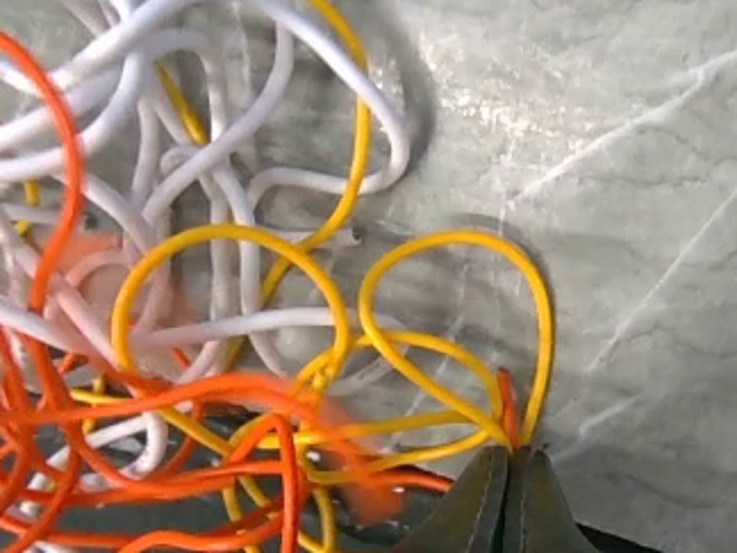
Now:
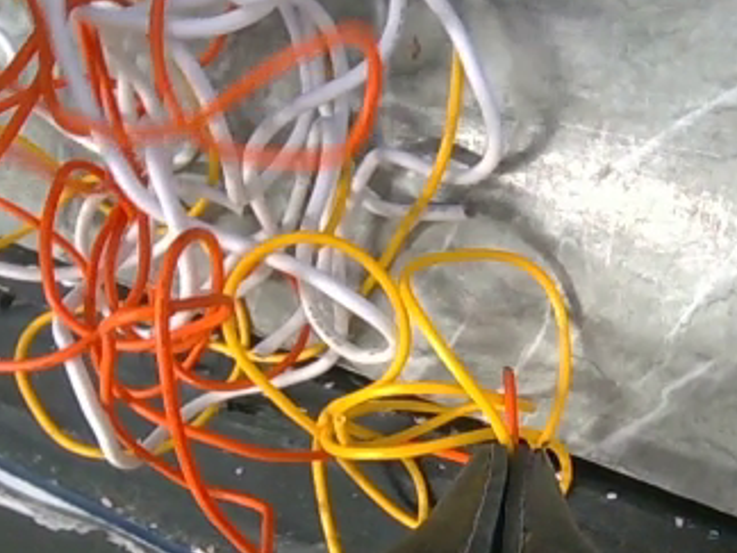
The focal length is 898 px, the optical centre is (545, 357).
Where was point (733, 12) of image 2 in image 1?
[660, 19]
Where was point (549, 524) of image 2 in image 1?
on the gripper
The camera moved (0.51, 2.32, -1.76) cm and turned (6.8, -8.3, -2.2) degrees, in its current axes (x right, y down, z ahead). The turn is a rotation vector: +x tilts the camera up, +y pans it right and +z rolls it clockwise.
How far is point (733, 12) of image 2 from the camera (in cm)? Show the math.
Same point in image 1: (660, 19)
Lens distortion: small
Without the rotation = (660, 19) rotated by (-6.8, 8.3, 2.2) degrees = (800, 135)
Parallax in y = 135 - 12 = 123 px
Pixels from centre = 135 - 357 = -222 px
Depth = (focal length * move down - pixels from centre * move ahead) / parallax = (898 * 2.32 - (-222) * (-1.76)) / 123 = (2083.36 - 390.72) / 123 = 1692.64 / 123 = 13.8 cm
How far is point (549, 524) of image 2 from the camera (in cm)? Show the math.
Same point in image 1: it moves with the camera, so can't triangulate
Estimated depth ≈ 10.6 cm
